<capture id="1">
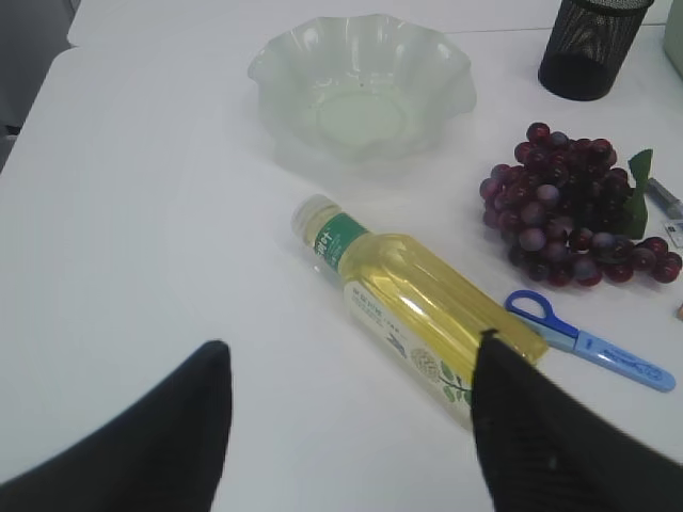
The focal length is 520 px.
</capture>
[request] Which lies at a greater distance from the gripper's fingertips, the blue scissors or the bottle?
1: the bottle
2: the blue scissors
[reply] 2: the blue scissors
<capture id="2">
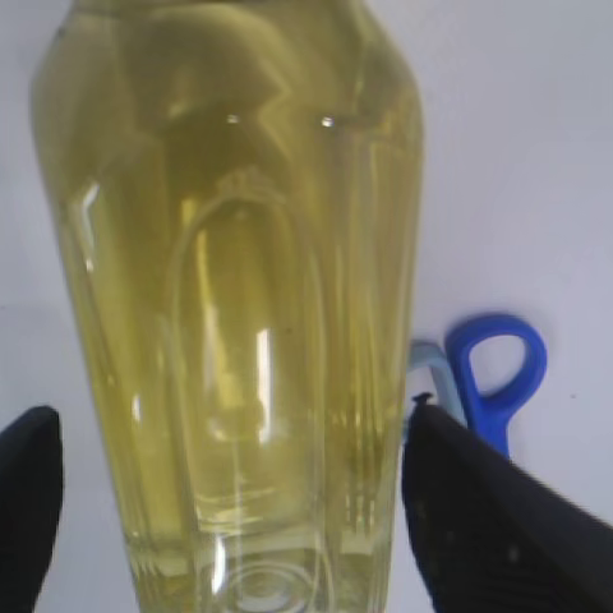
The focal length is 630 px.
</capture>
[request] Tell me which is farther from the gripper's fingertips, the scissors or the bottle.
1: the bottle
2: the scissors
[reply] 2: the scissors
